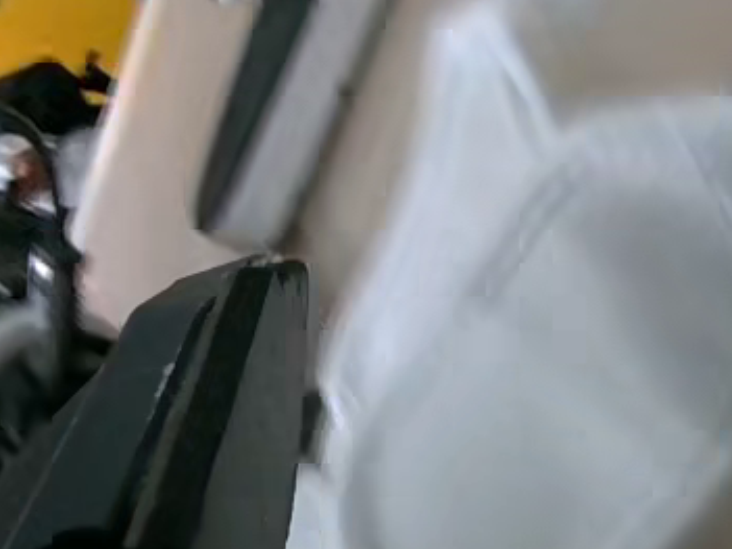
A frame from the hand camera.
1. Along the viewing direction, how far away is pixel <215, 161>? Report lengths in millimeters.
351 millimeters.
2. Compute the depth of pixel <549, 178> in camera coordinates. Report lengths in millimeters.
115 millimeters.
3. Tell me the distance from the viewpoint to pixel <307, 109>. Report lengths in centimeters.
31.5 centimeters.
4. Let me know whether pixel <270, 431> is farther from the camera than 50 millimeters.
Yes.
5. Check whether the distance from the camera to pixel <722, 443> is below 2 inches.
No.
